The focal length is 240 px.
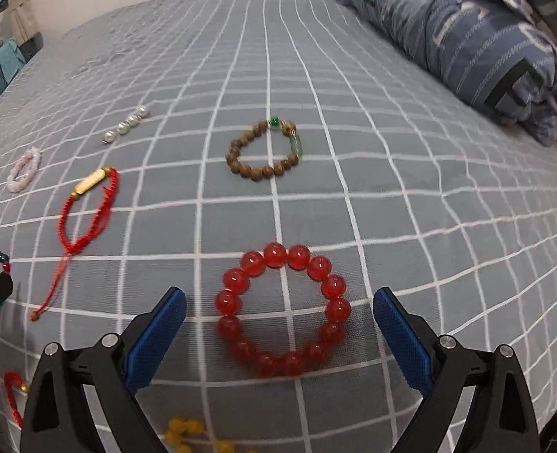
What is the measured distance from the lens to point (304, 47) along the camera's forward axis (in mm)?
342

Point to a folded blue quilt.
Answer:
(471, 40)

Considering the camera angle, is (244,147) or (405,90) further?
(405,90)

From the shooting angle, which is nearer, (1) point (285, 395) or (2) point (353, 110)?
(1) point (285, 395)

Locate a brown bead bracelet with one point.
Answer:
(264, 174)

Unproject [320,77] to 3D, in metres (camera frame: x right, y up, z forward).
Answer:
(0.053, 0.188, 0.260)

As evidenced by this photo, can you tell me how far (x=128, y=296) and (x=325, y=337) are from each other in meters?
0.113

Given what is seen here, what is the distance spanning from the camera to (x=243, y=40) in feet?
1.160

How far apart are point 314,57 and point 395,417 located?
0.432 metres

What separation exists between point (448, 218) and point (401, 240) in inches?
2.20

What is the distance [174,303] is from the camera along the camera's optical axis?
9.8 cm

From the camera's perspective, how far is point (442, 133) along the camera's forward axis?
207 mm

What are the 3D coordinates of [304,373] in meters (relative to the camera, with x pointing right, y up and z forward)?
(0.013, -0.076, 0.107)

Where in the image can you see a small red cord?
(14, 392)

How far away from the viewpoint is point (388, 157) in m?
0.181

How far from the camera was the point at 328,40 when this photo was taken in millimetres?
386

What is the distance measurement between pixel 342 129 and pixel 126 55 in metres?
0.488

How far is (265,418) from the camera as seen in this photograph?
0.307ft

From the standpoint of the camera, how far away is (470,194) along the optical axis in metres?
0.169

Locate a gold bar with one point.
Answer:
(90,182)

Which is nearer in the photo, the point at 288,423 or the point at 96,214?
the point at 288,423
